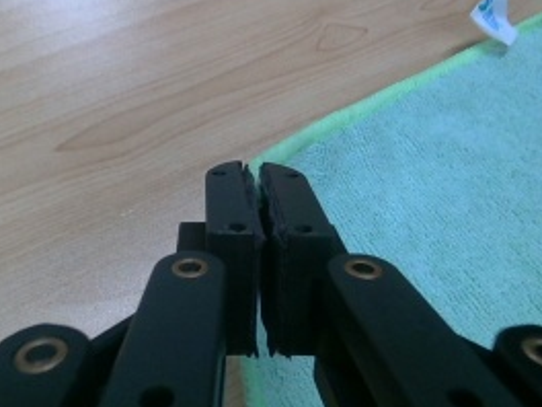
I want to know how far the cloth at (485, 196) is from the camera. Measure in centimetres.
~19 centimetres.
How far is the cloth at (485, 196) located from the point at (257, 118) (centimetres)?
~10 centimetres.
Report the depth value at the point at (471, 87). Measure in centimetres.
~22 centimetres.
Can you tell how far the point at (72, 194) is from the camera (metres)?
~0.15 metres.
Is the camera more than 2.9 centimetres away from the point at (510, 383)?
Yep.
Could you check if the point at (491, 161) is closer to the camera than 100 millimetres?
Nope.
